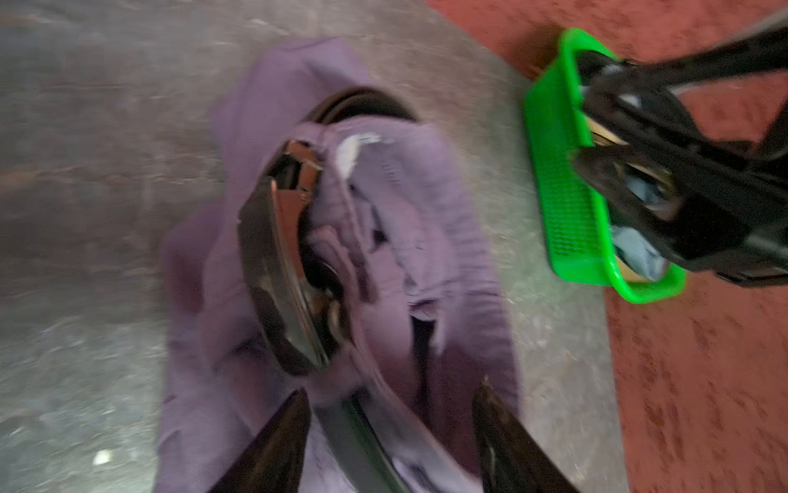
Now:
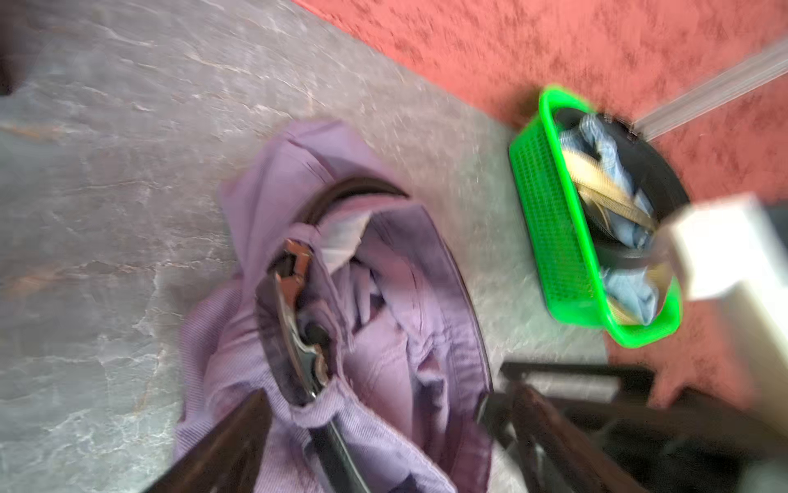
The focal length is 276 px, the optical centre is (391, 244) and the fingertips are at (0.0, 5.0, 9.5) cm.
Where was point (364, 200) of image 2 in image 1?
[371, 120]
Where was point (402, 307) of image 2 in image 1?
[404, 247]
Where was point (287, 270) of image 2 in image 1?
[289, 182]
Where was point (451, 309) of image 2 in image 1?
[467, 255]
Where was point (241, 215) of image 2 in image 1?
[235, 132]
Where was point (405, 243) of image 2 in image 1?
[412, 181]
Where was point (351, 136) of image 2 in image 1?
[353, 56]
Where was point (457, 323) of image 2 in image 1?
[475, 269]
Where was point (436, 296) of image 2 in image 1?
[448, 241]
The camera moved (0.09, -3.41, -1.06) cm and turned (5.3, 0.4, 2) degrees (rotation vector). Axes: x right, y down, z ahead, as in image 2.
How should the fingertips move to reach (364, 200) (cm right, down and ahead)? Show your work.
Match in image 1: (371, 120)
Lens distortion: small, but non-square pixels can throw off triangulation
Depth ≈ 22.1 cm
Right of the camera ≈ -2.1 cm
Down from the camera ≈ -3.3 cm
From the fingertips = (right, down, depth) - fingertips = (-2.1, -3.3, 22.1) - (0.0, 5.0, 9.5) = (-2.1, -8.3, 12.6) cm
Would the fingertips close on that exact spot? no
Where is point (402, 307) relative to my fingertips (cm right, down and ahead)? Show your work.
Match in image 1: (404, 247)
Lens distortion: small, but non-square pixels can throw off triangulation
Depth ≈ 26.7 cm
Right of the camera ≈ 1.0 cm
Down from the camera ≈ 5.7 cm
From the fingertips = (right, down, depth) - fingertips = (1.0, 5.7, 26.7) - (0.0, 5.0, 9.5) = (1.0, 0.7, 17.2) cm
Would the fingertips close on that exact spot? no
